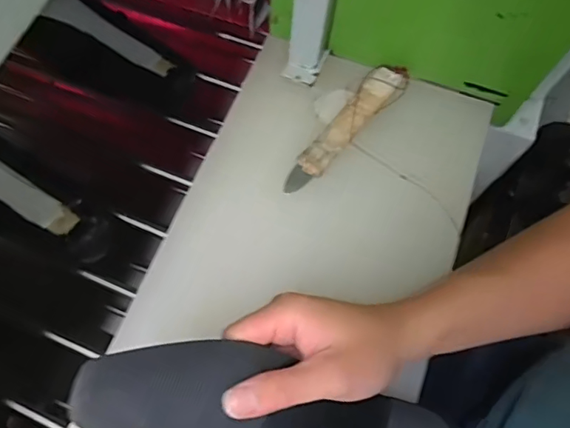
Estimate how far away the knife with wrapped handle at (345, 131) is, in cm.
48.6
